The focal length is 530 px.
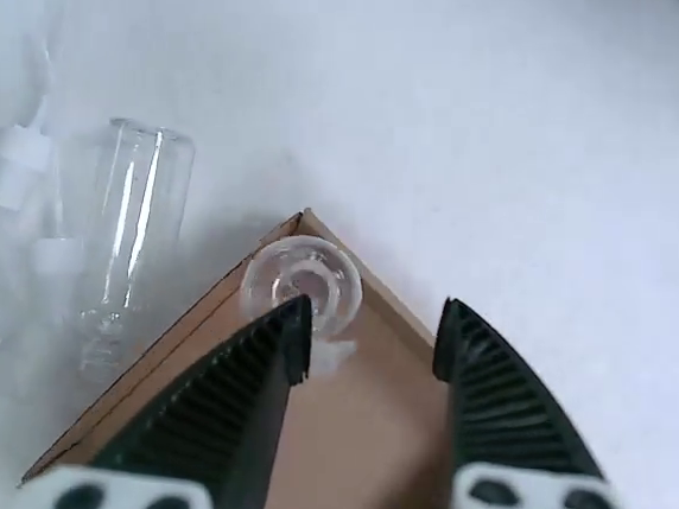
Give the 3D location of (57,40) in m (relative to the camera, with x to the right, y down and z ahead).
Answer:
(-0.149, -0.113, 0.287)

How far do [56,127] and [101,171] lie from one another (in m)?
0.033

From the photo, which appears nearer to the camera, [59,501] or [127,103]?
[59,501]

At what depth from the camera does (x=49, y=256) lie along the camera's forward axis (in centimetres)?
26.4

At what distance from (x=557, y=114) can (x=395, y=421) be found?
19.8 centimetres

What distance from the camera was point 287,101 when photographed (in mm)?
296

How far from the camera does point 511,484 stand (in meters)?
0.076

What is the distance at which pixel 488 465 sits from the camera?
3.28 inches

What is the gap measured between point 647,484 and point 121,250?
30.1 centimetres

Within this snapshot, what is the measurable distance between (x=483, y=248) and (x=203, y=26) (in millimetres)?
196

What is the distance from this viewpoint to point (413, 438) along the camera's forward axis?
10.52 inches

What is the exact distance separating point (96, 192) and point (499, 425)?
0.242m

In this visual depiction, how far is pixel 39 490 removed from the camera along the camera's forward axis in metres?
0.066

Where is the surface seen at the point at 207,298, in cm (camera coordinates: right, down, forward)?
(-6.3, 2.1, 25.7)

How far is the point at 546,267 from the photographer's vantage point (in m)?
0.297

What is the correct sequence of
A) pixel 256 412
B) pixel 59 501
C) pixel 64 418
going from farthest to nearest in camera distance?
pixel 64 418 → pixel 256 412 → pixel 59 501

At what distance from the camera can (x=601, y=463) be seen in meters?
0.282

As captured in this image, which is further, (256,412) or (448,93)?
(448,93)

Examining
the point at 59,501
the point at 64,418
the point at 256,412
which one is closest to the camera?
the point at 59,501

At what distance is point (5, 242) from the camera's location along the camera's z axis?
0.865ft

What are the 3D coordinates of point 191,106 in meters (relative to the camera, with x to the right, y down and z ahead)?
(-0.078, -0.079, 0.287)

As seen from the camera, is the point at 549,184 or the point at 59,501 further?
the point at 549,184

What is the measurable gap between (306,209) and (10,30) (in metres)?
0.183
